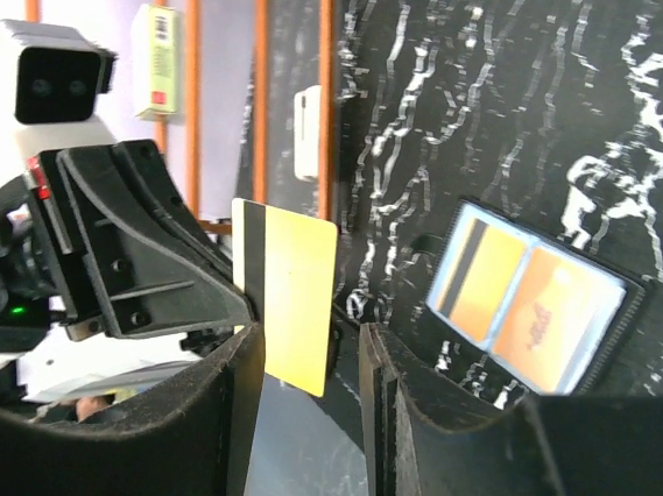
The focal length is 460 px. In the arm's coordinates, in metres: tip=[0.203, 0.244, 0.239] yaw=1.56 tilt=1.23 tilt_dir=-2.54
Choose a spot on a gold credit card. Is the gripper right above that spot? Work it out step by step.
Gold credit card: pixel (282, 248)
Going straight down, the gripper lands at: (632, 308)
Gap right in the picture ≈ -0.046 m
Gap up in the picture ≈ 0.030 m
Picture right, in the arm's axes = (cos(yaw), sin(yaw)) = (cos(1.56), sin(1.56)) = (0.011, 1.000)
Picture up, in the arm's axes = (-sin(yaw), cos(yaw)) = (-1.000, 0.011)
Move = gap right × picture right + gap up × picture up = -0.046 × (0.011, 1.000) + 0.030 × (-1.000, 0.011) = (-0.031, -0.046) m
Goal = tip + move = (0.203, 0.244) + (-0.031, -0.046) = (0.172, 0.198) m
Length of the move = √((-0.031)² + (-0.046)²) = 0.055 m
Lined up (within 0.02 m)? 0.055 ≥ 0.02, so no
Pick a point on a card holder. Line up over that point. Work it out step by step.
Card holder: pixel (549, 310)
Going straight down, the gripper lands at: (632, 308)
Gap right in the picture ≈ -0.047 m
Gap up in the picture ≈ -0.004 m
Picture right, in the arm's axes = (cos(yaw), sin(yaw)) = (cos(1.56), sin(1.56)) = (0.011, 1.000)
Picture up, in the arm's axes = (-sin(yaw), cos(yaw)) = (-1.000, 0.011)
Move = gap right × picture right + gap up × picture up = -0.047 × (0.011, 1.000) + (-0.004) × (-1.000, 0.011) = (0.003, -0.047) m
Goal = tip + move = (0.203, 0.244) + (0.003, -0.047) = (0.206, 0.197) m
Length of the move = √(0.003² + (-0.047)²) = 0.047 m
Lined up before moving (within 0.02 m)? 0.047 ≥ 0.02, so no
